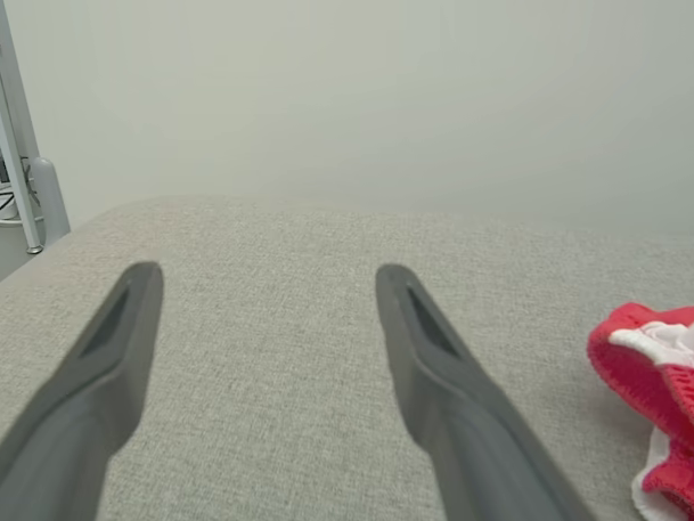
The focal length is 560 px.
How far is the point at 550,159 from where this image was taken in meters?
0.697

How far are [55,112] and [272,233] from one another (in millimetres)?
625

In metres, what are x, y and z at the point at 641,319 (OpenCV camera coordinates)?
(0.117, 0.023, 0.236)

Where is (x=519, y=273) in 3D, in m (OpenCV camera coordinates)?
(0.108, 0.007, 0.364)

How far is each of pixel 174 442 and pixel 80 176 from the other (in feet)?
2.559

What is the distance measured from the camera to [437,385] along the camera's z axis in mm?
80

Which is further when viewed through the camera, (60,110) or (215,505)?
(60,110)

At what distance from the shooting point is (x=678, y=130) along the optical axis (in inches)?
25.60

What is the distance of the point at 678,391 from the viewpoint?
20.2 cm

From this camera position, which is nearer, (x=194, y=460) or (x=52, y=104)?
(x=194, y=460)

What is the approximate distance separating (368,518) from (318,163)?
0.610 meters

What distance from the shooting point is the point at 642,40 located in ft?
2.007

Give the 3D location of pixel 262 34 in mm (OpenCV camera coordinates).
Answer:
(-107, -292, 700)

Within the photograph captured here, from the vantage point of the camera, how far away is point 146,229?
0.429 m

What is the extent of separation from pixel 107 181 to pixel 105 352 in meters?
0.895

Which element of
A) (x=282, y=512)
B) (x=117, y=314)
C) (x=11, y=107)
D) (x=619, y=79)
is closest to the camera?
(x=117, y=314)

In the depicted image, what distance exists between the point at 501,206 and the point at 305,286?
1.506ft

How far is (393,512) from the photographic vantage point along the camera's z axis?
0.214 metres

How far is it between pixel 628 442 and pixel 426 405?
0.657ft

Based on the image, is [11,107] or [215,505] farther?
[11,107]

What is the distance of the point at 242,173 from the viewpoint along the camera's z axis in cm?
81.0

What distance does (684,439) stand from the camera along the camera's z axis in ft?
0.685

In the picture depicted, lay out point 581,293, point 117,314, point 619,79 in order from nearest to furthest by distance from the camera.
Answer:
1. point 117,314
2. point 581,293
3. point 619,79
